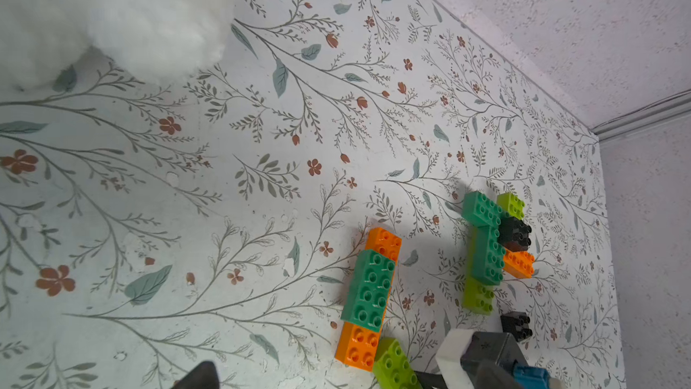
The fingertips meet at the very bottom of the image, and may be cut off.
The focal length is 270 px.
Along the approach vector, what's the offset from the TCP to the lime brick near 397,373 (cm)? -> 10.8 centimeters
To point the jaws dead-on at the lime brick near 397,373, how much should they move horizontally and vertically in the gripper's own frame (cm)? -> 4.5 centimeters right, 15.1 centimeters down
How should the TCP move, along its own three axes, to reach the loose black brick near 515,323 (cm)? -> 22.8 centimeters right, 19.8 centimeters down, 21.1 centimeters forward
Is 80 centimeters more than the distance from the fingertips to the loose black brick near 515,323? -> Yes
